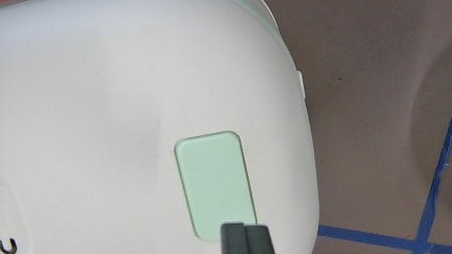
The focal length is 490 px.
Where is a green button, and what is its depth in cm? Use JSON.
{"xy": [211, 164], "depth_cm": 18.7}
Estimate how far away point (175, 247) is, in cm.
19.9
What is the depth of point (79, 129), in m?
0.188
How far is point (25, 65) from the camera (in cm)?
18.5
